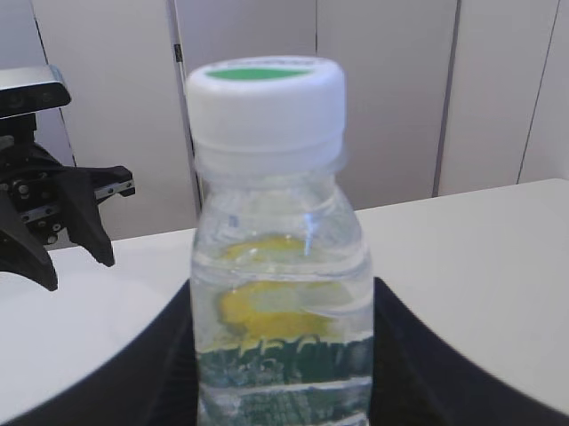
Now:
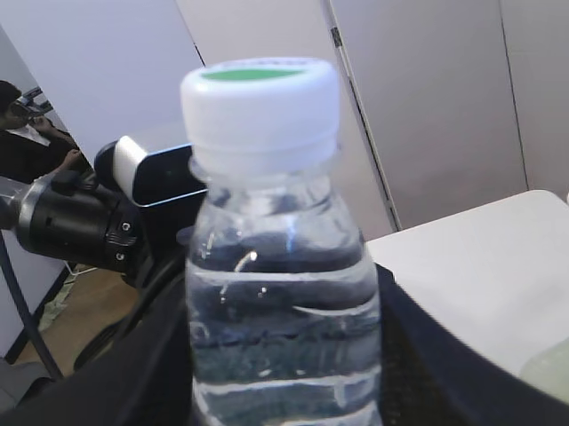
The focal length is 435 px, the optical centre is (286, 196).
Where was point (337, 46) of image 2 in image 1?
[178, 61]
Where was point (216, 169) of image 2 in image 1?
moved
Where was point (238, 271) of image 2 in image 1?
moved
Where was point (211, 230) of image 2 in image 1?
moved
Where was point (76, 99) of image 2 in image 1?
out of view
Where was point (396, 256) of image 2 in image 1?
[184, 247]
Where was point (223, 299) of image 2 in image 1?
moved
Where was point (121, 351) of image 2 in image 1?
on the gripper
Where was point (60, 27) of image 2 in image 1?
out of view
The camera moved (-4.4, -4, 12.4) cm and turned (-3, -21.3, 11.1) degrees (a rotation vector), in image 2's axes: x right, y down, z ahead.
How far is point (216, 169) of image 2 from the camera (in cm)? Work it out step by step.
Same point in image 1: it moved, so can't triangulate
Depth by eye ≈ 9.0 cm
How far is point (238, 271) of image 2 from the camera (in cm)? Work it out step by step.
Same point in image 1: it moved, so can't triangulate
Depth by eye ≈ 9.1 cm
